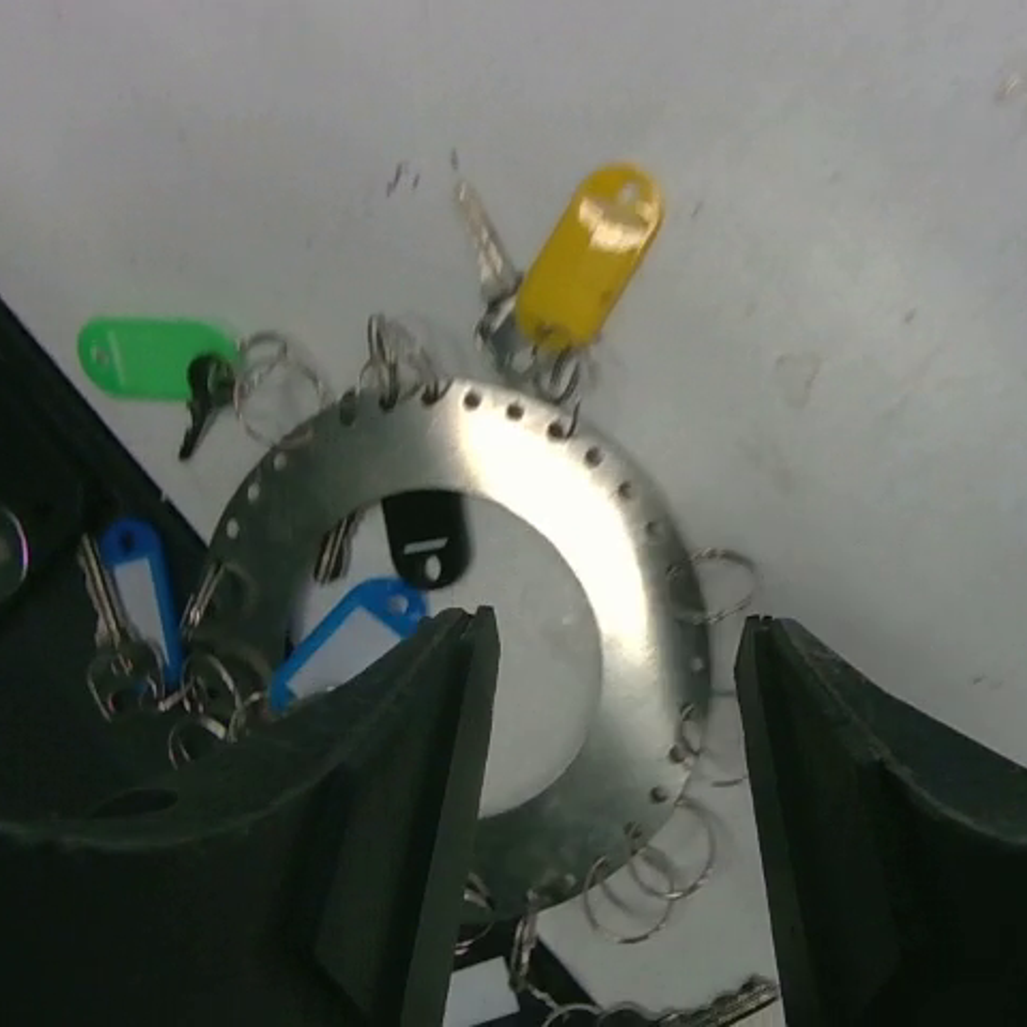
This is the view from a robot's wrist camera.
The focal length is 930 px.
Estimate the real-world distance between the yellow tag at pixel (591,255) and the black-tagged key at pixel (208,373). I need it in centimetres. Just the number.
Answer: 11.1
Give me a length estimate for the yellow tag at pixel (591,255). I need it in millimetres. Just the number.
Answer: 48
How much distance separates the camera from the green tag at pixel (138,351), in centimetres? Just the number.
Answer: 25.5
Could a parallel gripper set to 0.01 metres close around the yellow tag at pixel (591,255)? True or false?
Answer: False.
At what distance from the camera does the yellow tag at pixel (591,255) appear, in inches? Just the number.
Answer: 8.8
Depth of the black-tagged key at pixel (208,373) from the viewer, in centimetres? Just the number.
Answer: 25.1
